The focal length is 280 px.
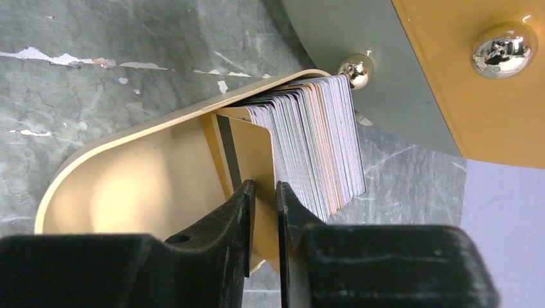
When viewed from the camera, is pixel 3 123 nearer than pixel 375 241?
No

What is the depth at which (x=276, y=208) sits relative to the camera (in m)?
0.122

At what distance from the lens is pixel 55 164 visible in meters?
0.139

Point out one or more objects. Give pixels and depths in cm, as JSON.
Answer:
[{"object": "dish", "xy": [128, 192], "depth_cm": 15.6}, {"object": "cards", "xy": [321, 147], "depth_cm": 16.6}]

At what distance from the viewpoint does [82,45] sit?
0.459ft

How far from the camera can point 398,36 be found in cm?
14.8

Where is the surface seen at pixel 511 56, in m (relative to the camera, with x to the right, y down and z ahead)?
(0.096, -0.040, 0.113)

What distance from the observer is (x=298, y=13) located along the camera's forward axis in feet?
0.571

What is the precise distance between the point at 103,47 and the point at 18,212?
0.091m

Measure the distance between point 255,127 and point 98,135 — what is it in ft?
0.292

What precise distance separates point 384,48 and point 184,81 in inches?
4.78

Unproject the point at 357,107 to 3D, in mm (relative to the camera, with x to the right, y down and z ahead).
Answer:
(65, -37, 228)

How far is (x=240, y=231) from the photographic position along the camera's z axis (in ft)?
0.314

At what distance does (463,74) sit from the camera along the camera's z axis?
0.478 ft

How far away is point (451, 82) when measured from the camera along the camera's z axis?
0.505 ft

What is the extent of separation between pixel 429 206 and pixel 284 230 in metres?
0.390

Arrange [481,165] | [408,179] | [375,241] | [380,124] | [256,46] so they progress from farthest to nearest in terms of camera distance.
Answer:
[481,165] → [408,179] → [380,124] → [256,46] → [375,241]

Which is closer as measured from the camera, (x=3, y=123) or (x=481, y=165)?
(x=3, y=123)
